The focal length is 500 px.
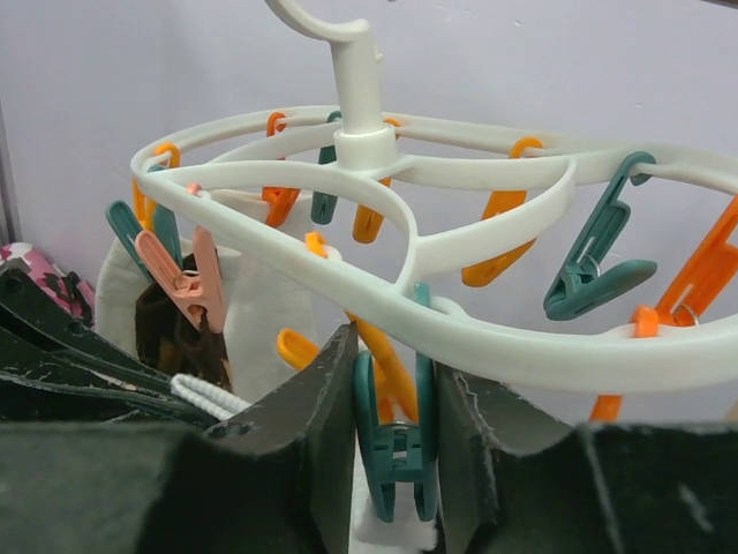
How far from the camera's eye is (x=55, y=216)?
2.568 feet

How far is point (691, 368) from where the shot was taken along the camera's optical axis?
0.09 meters

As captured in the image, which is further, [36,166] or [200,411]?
[36,166]

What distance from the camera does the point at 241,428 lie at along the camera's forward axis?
7.6 centimetres

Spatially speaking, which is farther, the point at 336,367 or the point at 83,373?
the point at 83,373

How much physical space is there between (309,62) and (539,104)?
0.22m

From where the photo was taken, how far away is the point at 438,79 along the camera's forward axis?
42.2cm

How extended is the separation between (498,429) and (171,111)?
0.61 m

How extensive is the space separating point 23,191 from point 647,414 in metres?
0.90

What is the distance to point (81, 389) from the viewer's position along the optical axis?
231 mm

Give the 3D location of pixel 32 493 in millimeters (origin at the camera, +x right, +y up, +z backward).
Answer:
(-21, -14, -33)

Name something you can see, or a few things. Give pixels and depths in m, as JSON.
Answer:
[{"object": "teal clothespin", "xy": [394, 444], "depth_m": 0.128}]

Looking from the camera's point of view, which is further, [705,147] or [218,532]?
[705,147]

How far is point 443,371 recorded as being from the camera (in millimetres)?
107

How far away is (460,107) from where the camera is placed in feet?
1.38

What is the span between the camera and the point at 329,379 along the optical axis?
0.10 meters

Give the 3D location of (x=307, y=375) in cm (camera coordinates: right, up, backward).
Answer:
(-1.2, -2.0, -10.4)

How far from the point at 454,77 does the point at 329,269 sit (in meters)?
0.34
